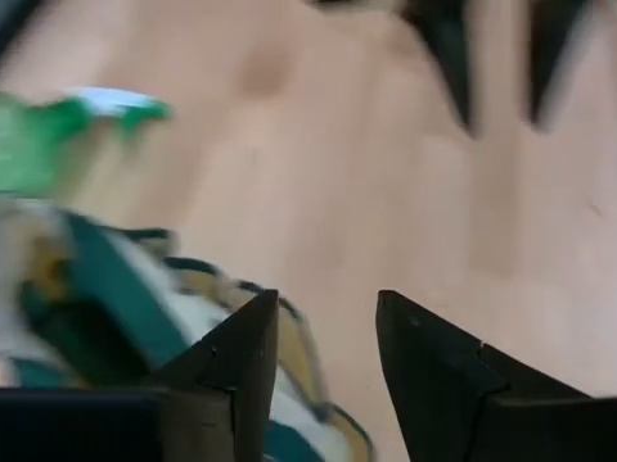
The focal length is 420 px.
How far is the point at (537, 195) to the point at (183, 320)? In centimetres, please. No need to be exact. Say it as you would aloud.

thirty-three centimetres

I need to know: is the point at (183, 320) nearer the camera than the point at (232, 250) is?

yes

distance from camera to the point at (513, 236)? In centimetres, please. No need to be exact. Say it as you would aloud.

thirty-six centimetres

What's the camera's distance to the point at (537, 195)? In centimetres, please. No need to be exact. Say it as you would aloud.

thirty-eight centimetres

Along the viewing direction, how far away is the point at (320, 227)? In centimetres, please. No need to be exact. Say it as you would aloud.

thirty-five centimetres

